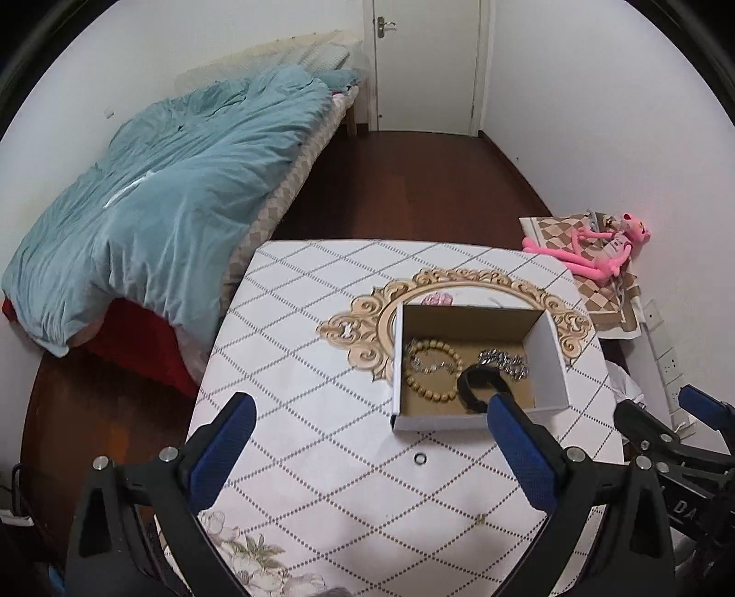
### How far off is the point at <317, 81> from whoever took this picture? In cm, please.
Roughly 105.2 cm from the viewpoint.

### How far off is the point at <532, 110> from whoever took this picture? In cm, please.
Roughly 108.1 cm from the viewpoint.

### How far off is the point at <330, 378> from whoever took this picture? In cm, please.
Roughly 32.1 cm from the viewpoint.

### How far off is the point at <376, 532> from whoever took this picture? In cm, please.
Roughly 21.7 cm from the viewpoint.

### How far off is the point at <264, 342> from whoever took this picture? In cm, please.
Roughly 35.2 cm from the viewpoint.

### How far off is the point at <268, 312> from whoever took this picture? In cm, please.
Roughly 38.0 cm from the viewpoint.

